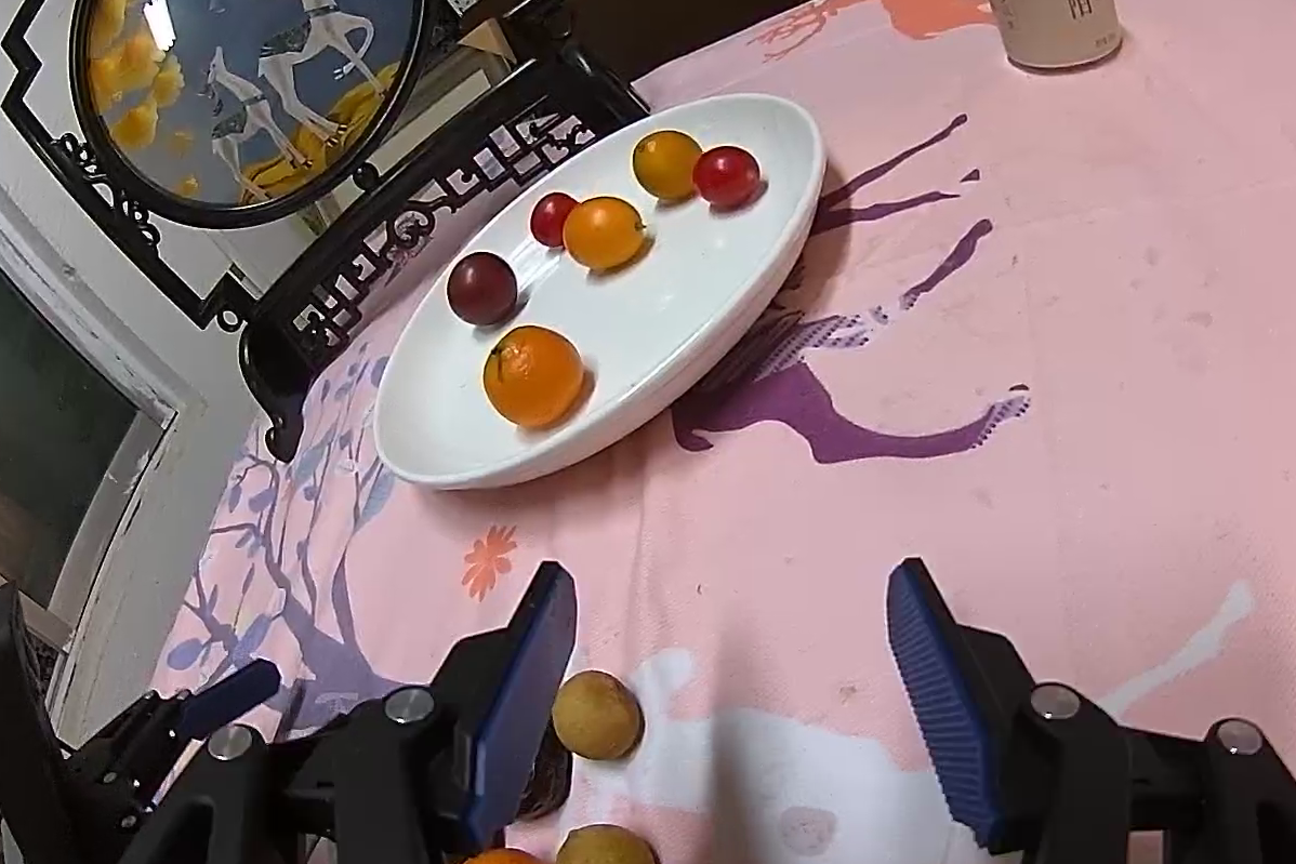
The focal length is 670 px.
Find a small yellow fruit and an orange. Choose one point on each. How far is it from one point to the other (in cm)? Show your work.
Small yellow fruit: at (597, 721), depth ~ 16.2 cm
Orange: at (531, 375), depth ~ 24.9 cm
Gap in the image plane ~ 10.5 cm
Depth gap = 24.9 - 16.2 = 8.7 cm
Straight-line distance = sqrt(gap in the image plane**2 + depth gap**2) = sqrt(10.5**2 + 8.7**2) = 13.6 cm
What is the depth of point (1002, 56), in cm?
30.1
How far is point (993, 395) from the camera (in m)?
0.185
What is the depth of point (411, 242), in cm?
46.2
